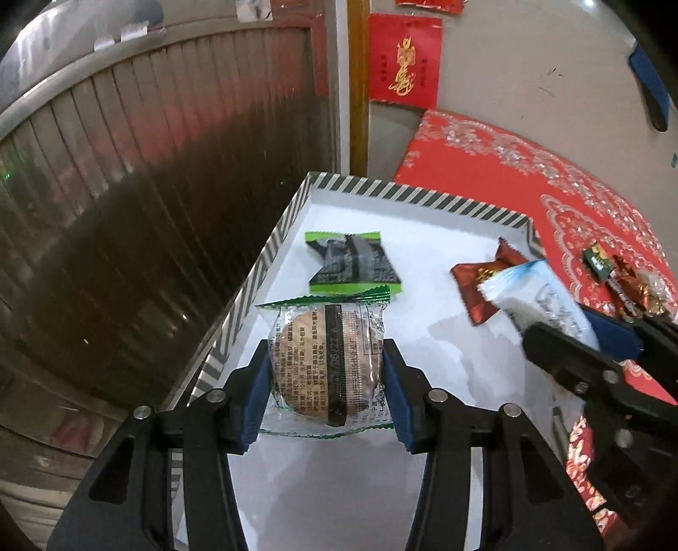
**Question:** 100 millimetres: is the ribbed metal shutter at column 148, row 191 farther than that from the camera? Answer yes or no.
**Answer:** yes

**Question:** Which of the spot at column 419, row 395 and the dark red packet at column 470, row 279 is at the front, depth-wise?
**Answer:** the spot at column 419, row 395

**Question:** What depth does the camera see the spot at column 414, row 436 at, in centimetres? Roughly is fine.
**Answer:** 6 centimetres

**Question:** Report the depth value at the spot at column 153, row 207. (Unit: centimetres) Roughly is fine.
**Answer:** 23 centimetres

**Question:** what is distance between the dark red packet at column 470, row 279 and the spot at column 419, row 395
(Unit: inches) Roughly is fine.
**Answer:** 5 inches

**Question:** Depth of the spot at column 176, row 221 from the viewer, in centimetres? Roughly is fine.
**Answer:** 27 centimetres

